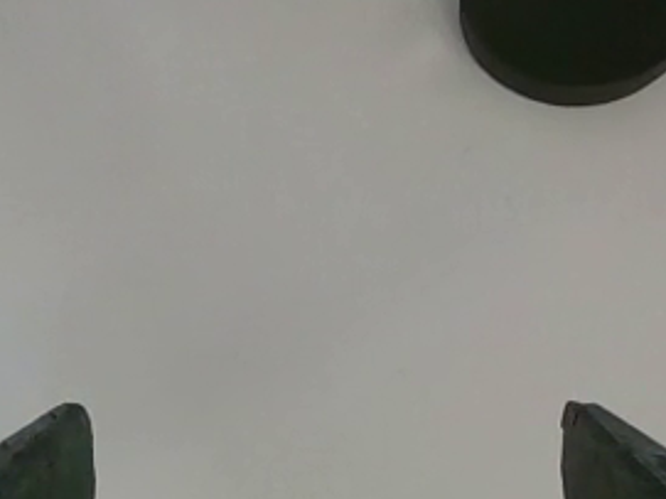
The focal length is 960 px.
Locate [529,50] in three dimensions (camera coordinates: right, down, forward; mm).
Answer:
(101, -102, 499)

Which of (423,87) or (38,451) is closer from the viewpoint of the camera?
(38,451)

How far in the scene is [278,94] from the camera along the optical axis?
51.5 centimetres

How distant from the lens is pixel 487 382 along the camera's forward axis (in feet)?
1.435

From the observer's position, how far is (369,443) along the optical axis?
1.405 feet

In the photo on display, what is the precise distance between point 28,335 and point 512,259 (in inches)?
9.34

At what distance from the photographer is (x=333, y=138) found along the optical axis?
501 mm

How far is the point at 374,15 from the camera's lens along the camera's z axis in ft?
1.752

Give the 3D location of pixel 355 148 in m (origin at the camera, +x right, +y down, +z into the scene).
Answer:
(0.011, -0.051, 0.497)

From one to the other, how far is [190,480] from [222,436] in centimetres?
2.4

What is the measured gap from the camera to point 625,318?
44.7 centimetres

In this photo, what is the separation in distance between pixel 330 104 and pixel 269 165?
48 mm

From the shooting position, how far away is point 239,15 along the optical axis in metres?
0.540

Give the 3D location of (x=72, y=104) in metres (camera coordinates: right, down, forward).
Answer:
(-0.140, -0.077, 0.521)

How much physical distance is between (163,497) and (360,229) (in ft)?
0.522

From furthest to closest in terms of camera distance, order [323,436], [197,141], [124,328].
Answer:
[197,141] → [124,328] → [323,436]

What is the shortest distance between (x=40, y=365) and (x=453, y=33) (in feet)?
0.908

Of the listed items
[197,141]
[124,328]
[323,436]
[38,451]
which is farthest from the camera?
[197,141]

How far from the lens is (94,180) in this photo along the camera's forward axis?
49.8 centimetres

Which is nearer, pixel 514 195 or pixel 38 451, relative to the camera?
pixel 38 451

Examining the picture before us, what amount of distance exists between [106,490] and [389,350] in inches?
5.67

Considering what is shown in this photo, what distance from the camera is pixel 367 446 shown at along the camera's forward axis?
428 millimetres

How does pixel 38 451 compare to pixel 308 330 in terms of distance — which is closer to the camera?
pixel 38 451
